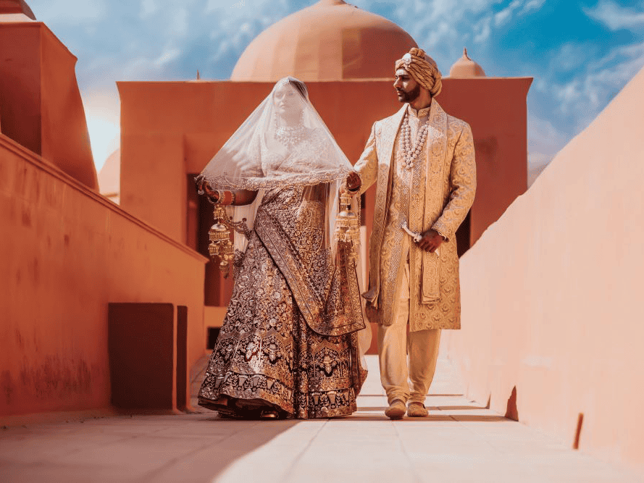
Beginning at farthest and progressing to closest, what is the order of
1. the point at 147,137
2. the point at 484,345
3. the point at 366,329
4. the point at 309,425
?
the point at 147,137 → the point at 484,345 → the point at 366,329 → the point at 309,425

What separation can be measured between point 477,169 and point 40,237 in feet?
36.8

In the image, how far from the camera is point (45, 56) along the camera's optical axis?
26.1 feet

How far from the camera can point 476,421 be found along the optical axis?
204 inches

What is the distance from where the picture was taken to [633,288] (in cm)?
311

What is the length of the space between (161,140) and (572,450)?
13.0 meters

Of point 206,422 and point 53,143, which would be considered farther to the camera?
point 53,143

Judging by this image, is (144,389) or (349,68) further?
(349,68)

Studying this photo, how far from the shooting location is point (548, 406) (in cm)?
451

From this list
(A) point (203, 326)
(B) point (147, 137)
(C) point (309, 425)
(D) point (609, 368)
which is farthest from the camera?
(B) point (147, 137)

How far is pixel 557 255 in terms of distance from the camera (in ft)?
14.7

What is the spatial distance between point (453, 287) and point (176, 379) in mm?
2002

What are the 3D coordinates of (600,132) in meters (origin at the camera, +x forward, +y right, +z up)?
(3.70, 1.04, 0.41)

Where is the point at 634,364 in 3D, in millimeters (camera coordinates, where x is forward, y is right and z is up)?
(3058, 967, -381)

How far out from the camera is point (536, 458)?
3337 millimetres

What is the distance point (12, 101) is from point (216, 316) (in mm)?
9221

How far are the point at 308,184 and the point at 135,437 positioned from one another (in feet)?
7.35

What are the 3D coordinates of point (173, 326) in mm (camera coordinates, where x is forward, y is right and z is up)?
(6292, -938, -540)

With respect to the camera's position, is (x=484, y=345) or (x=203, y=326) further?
(x=203, y=326)

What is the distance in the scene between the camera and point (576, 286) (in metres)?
4.04

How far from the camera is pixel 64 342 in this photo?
559 cm

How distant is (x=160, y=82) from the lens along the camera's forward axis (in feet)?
53.1

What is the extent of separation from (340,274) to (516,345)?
1121 mm
